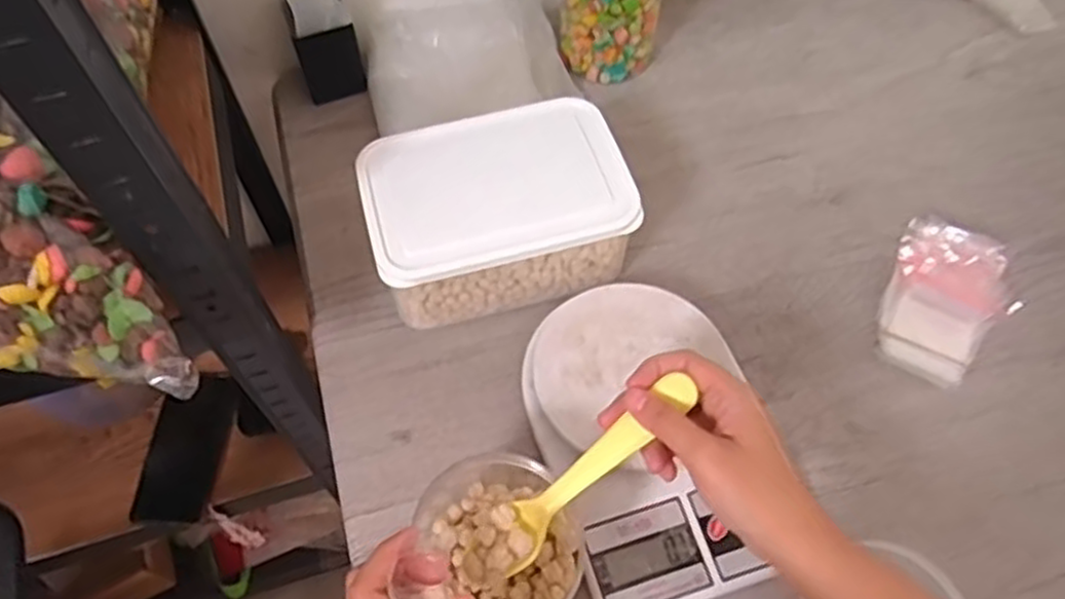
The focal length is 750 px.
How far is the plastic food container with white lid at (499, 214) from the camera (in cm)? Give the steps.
Edges: (370, 241), (635, 181)
True size ≈ 20.3 cm
Apparent size = √((635 - 370)² + (241 - 181)²) = 272 px
Depth = focal length × true size / apparent size = 750 × 20.3 / 272 = 56.0 cm
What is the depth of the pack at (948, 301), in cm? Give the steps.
Edges: (973, 231), (920, 377)
True size ≈ 11.3 cm
Apparent size = √((973 - 920)² + (377 - 231)²) = 155 px
Depth = focal length × true size / apparent size = 750 × 11.3 / 155 = 54.7 cm
